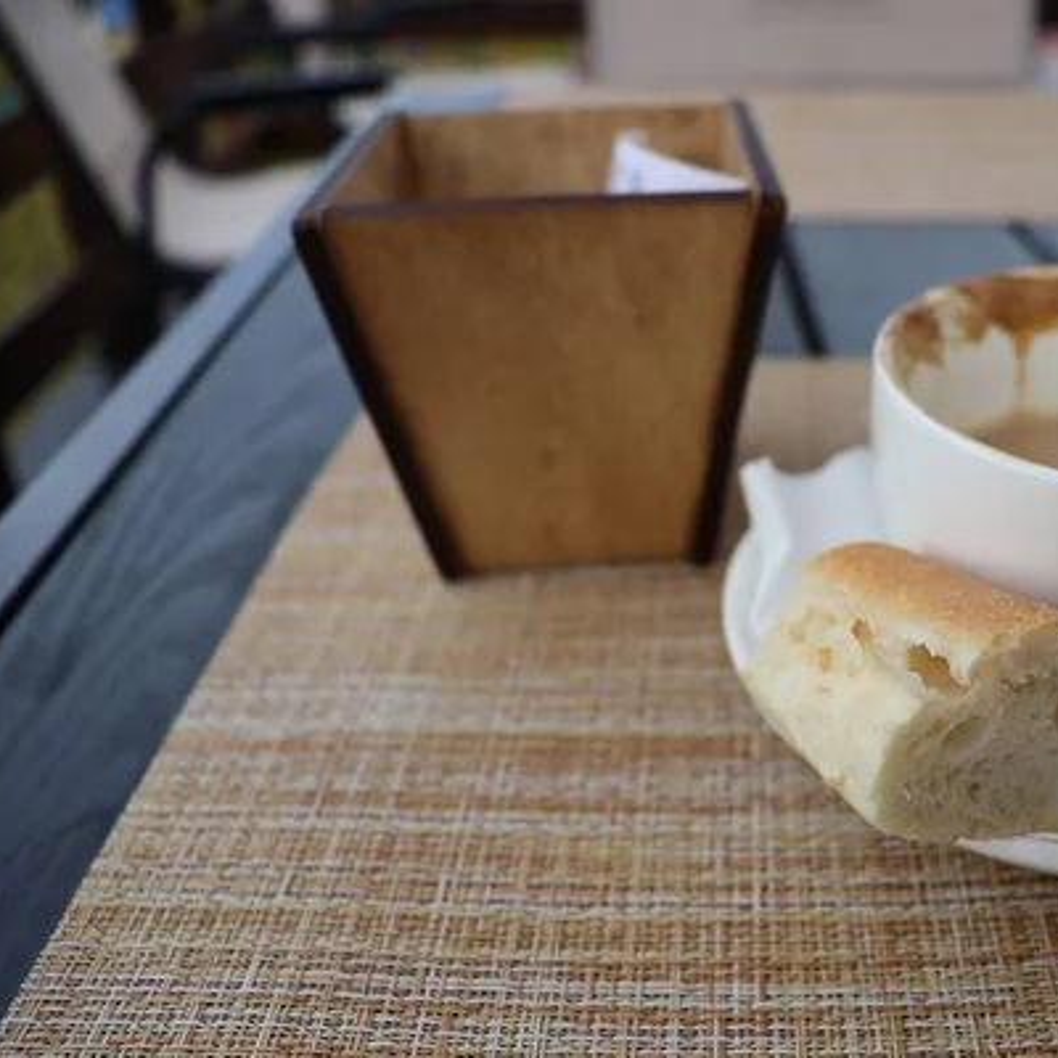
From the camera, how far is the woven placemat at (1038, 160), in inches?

29.7 in

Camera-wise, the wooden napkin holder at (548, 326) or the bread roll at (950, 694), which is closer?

The bread roll

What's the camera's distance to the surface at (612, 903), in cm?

32.3 cm

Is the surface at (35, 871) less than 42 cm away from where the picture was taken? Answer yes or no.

Yes

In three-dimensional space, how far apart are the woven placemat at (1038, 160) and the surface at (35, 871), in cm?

55.0 cm

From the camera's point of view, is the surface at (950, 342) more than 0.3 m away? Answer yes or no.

Yes

